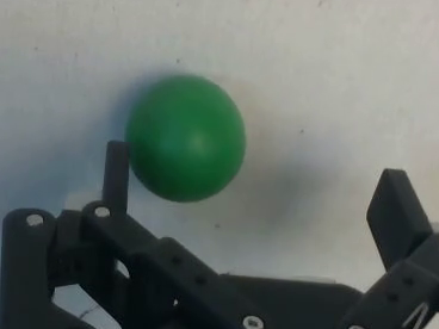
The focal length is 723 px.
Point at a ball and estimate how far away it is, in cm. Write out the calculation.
Location: (186, 137)
Edge pixels: (174, 74), (198, 200)
Apparent span = √((198 - 174)² + (200 - 74)²) = 128 px
Actual span ≈ 4.2 cm
Depth = focal length × actual span / apparent span = 723 × 4.2 / 128 = 23.7 cm
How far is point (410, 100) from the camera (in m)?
0.27
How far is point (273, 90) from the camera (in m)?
0.27
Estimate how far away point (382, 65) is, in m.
0.26
